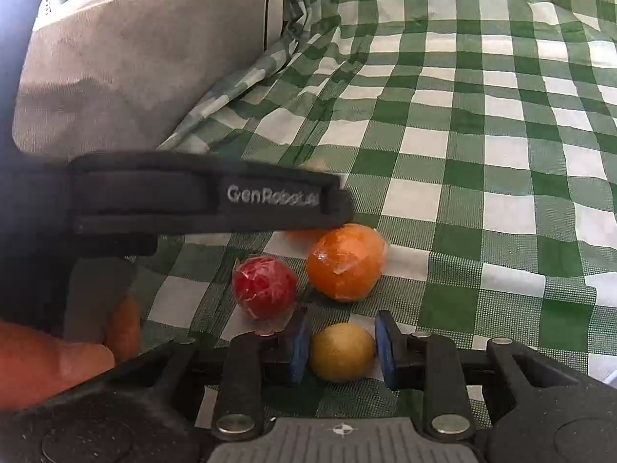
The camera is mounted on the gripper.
Relative to the orange fruit located at (346,262), the green checked cloth located at (516,84) is on the right in the image.
toward the small yellow fruit located at (340,351), the camera-relative depth direction for the green checked cloth located at (516,84): closer
direction to move the red fruit located at (264,282) to reach the green checked cloth located at (516,84), left or right: right
For the green checked cloth located at (516,84) to get to the small yellow fruit located at (340,351), it must be dragged across the image to the left.
The vertical direction in the picture that takes the green checked cloth located at (516,84) to the red fruit located at (264,282) is down.
Looking at the image, the small yellow fruit located at (340,351) is positioned relative to the orange fruit located at (346,262) in this vertical direction: down.
